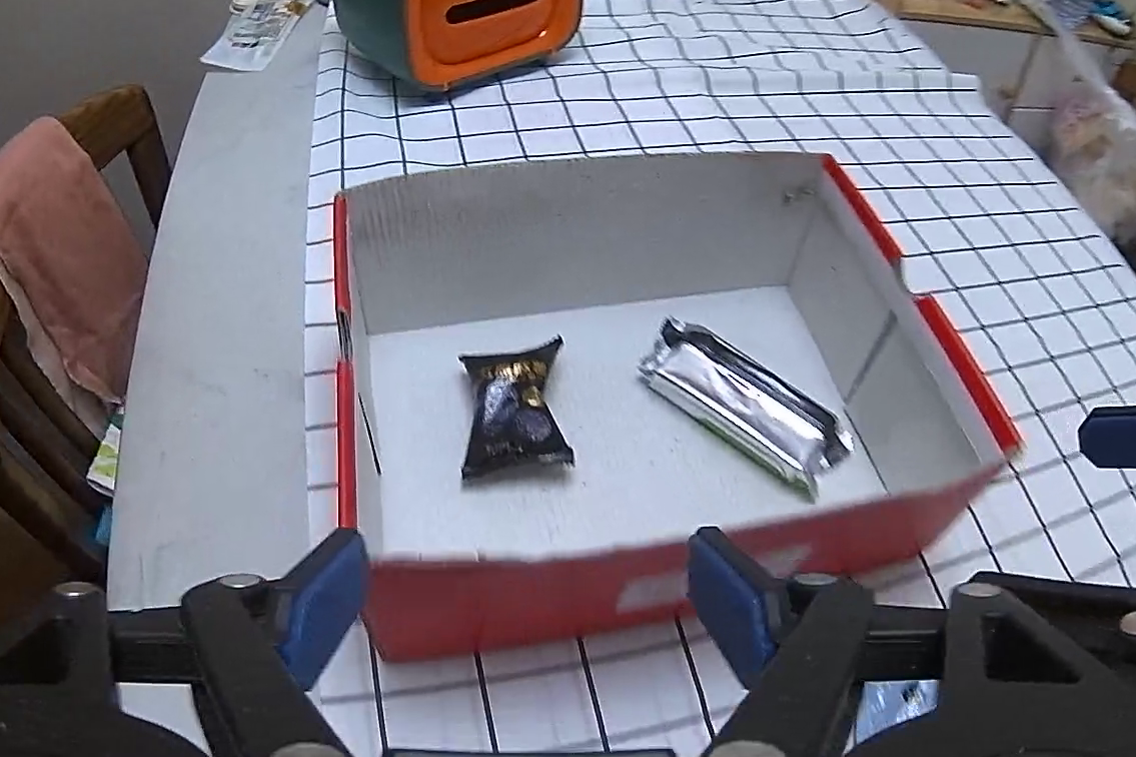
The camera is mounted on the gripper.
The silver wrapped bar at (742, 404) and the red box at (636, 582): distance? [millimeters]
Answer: 153 mm
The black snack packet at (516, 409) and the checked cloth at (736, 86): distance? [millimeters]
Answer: 442 mm
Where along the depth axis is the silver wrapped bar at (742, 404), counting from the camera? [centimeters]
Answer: 39 cm
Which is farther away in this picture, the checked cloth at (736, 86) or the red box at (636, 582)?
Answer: the checked cloth
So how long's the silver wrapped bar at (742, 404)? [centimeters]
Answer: 13 cm
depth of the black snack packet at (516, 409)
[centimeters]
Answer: 38 cm
